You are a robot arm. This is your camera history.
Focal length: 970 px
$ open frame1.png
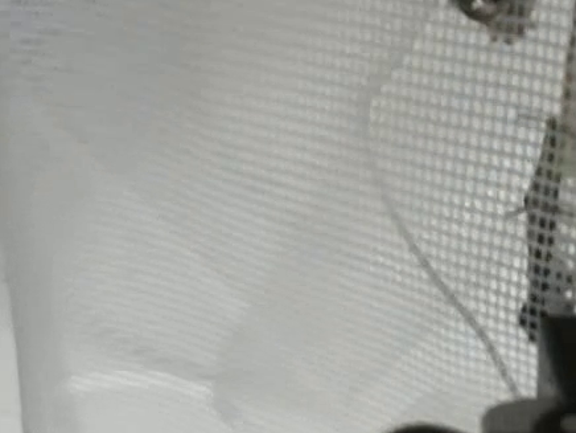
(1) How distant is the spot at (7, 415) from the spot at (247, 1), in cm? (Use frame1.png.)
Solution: 23.0
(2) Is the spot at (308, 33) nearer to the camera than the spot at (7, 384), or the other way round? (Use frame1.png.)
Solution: spot at (308, 33)
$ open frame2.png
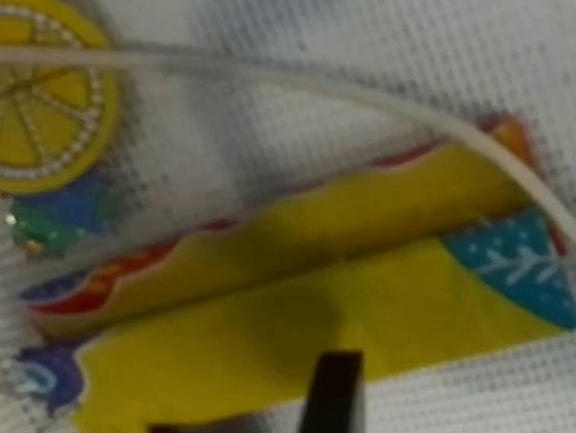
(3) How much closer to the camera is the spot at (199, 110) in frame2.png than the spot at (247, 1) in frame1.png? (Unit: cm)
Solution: 11.1
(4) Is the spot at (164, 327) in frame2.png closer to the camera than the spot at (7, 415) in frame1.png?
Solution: Yep.
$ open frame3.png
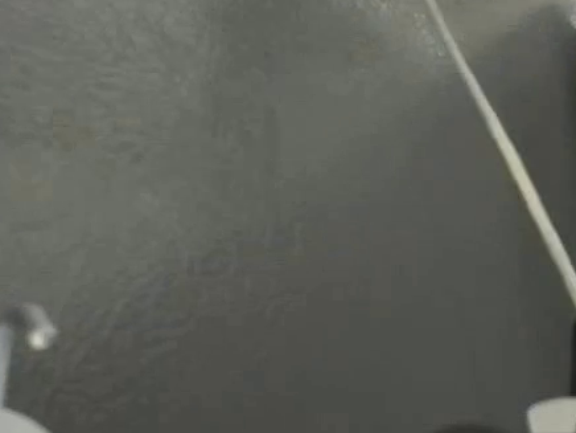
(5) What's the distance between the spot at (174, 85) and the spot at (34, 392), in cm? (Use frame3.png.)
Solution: 8.6
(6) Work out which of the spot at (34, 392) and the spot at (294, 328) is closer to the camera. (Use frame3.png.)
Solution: spot at (34, 392)
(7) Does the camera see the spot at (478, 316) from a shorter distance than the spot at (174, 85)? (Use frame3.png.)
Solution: Nope.
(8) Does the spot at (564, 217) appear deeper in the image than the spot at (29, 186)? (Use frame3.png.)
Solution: Yep.
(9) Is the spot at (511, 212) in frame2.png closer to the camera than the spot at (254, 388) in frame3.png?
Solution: Yep.
